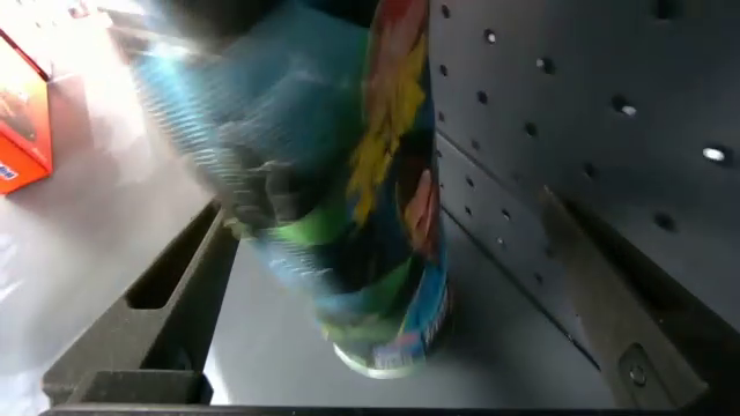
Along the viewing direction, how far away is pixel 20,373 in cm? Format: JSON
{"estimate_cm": 22.8}
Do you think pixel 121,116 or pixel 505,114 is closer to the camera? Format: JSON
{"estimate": "pixel 505,114"}
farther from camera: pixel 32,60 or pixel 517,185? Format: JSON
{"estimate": "pixel 32,60"}
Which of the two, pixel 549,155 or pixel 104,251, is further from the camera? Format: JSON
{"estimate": "pixel 104,251"}
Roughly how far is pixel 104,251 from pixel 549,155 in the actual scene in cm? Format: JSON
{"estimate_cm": 29.9}
